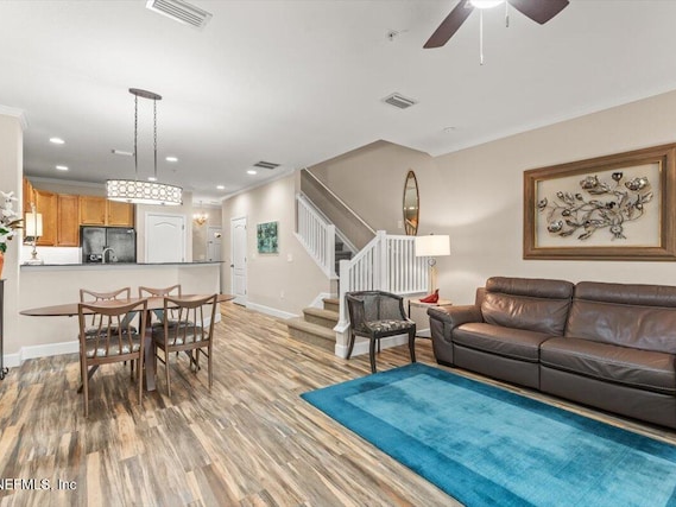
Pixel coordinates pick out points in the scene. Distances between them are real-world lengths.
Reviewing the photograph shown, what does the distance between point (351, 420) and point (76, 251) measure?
671 centimetres

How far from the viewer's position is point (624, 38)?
2562 mm

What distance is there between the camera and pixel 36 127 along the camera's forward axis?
4.07 metres

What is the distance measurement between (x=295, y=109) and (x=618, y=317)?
3712 mm

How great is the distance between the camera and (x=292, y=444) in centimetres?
239

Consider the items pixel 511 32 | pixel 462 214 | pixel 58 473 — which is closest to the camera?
pixel 58 473

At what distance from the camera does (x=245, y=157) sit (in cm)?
551

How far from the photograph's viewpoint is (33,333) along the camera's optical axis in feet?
13.8

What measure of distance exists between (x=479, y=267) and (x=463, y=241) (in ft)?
1.38

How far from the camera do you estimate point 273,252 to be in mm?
7026

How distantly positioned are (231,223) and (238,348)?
15.6 ft

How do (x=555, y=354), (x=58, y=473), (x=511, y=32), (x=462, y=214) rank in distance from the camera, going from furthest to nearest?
(x=462, y=214) > (x=555, y=354) > (x=511, y=32) > (x=58, y=473)

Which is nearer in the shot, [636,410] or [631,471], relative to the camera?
[631,471]

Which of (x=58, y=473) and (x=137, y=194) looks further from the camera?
(x=137, y=194)

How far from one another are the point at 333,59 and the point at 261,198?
501cm

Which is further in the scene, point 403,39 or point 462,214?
point 462,214

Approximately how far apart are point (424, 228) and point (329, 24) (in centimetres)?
361

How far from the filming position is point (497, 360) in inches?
138

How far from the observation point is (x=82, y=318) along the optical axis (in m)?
2.66

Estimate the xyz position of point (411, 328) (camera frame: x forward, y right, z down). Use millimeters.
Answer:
(4017, 837, 856)

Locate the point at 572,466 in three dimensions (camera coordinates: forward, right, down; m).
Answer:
(2.19, 1.43, 1.30)

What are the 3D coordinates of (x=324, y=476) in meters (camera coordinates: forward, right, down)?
(2.06, -0.08, 1.32)

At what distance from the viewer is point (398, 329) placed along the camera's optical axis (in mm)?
3950
